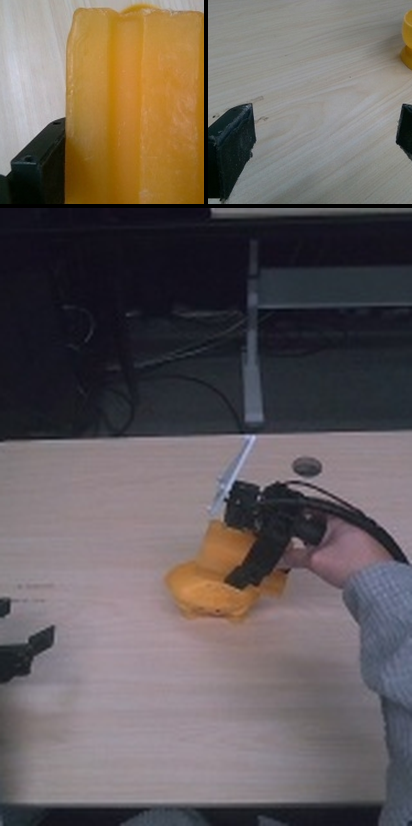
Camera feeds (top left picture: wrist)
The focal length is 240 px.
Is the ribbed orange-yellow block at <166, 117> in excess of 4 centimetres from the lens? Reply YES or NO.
YES.
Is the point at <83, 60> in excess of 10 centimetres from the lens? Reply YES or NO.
NO.
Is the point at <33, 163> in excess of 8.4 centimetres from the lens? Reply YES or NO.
NO.
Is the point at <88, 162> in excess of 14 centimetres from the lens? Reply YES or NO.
NO.
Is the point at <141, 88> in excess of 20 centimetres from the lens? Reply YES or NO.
NO.
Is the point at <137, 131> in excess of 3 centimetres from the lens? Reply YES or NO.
YES.
